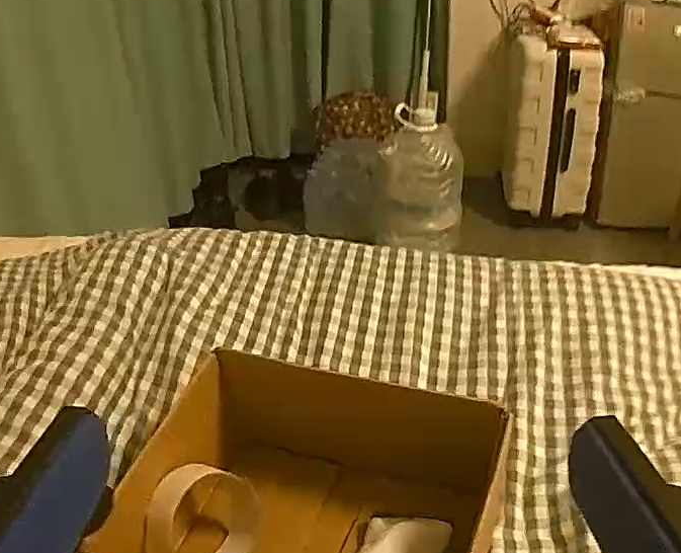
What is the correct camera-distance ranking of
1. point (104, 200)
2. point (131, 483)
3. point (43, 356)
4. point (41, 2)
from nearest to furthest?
point (131, 483)
point (43, 356)
point (41, 2)
point (104, 200)

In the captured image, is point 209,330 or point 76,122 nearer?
point 209,330

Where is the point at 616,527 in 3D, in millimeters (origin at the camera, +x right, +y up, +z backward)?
(51, -47, -102)

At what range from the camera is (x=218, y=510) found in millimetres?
435

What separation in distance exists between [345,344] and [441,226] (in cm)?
132.9

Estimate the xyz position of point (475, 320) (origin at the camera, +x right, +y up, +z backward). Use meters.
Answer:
(0.131, -0.044, -0.599)

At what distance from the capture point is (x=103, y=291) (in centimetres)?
55.2

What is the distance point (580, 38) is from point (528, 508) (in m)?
1.69

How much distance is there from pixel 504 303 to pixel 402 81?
192.0 cm

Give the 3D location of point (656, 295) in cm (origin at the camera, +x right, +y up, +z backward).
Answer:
(33.2, -2.3, -59.9)

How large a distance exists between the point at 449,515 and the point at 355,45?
219.1 cm

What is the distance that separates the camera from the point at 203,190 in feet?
7.54

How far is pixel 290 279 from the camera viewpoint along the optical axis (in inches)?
25.22

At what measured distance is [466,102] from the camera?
7.498 ft

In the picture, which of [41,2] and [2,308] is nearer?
[2,308]

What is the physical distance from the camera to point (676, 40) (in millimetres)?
1674

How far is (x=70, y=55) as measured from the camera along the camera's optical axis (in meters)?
1.33

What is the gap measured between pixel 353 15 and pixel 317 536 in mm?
2188

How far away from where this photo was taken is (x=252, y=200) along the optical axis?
2.26 metres

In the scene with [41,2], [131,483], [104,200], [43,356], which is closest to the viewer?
[131,483]

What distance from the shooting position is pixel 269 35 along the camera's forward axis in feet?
7.48

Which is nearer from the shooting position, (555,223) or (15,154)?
(15,154)

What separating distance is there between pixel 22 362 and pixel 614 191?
76.43 inches
